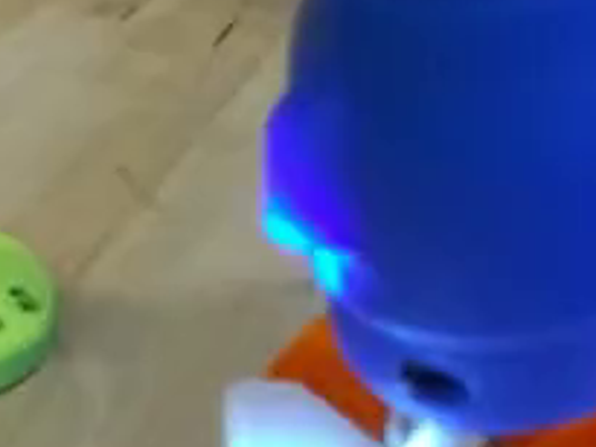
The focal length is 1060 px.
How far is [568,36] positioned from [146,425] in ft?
1.015

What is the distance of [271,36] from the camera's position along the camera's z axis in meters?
0.708

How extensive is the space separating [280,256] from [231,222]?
0.103 feet

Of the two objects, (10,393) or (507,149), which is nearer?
(507,149)

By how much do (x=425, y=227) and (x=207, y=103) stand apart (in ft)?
1.647

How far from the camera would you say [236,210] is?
20.54 inches

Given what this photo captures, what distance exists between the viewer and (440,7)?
10.3cm

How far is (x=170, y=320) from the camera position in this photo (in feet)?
1.440

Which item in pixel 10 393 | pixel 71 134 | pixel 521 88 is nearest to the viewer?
pixel 521 88

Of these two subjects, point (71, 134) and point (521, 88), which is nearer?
point (521, 88)

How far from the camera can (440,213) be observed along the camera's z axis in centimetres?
11.4

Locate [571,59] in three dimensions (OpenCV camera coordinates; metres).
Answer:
(0.025, -0.015, 0.102)

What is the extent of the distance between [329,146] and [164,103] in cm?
48.9

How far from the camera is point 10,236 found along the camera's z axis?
45.8cm

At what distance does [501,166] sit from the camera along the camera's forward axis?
0.357 feet

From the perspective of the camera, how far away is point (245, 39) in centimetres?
69.3

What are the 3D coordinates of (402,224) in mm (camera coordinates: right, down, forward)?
(11, 0, 117)

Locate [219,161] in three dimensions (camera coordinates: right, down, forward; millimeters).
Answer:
(-42, -33, 555)

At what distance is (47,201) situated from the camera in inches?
19.21

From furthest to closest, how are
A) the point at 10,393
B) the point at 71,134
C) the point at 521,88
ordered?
the point at 71,134 > the point at 10,393 > the point at 521,88

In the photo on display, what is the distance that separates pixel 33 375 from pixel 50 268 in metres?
0.068

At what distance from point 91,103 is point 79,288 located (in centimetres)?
16.7

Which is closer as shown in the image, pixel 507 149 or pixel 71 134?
pixel 507 149
